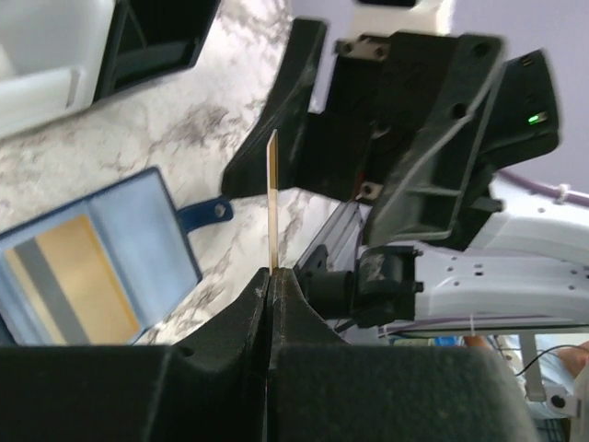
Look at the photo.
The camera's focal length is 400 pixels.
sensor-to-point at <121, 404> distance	0.030 meters
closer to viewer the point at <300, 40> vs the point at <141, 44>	the point at <300, 40>
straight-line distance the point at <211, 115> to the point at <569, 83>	0.528 meters
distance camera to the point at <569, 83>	0.583 meters
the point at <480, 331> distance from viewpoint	0.719 meters
